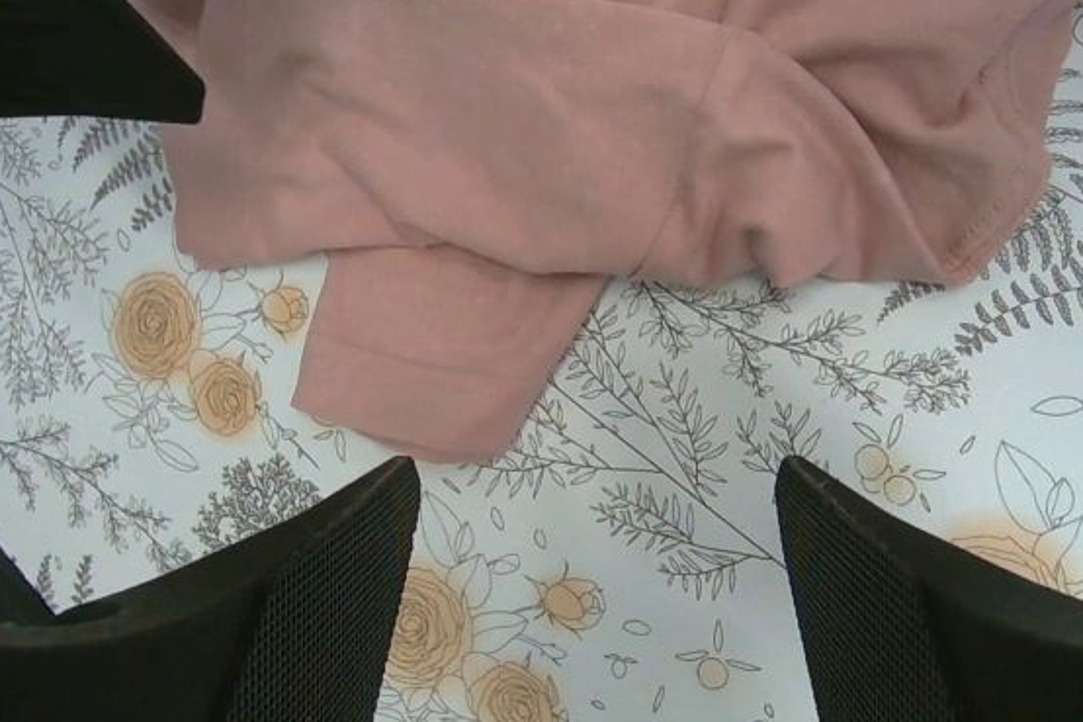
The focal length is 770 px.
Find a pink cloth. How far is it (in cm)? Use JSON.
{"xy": [509, 102], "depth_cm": 21.2}
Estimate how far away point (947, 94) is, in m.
0.19
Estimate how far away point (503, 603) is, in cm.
24.2
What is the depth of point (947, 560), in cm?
9.4
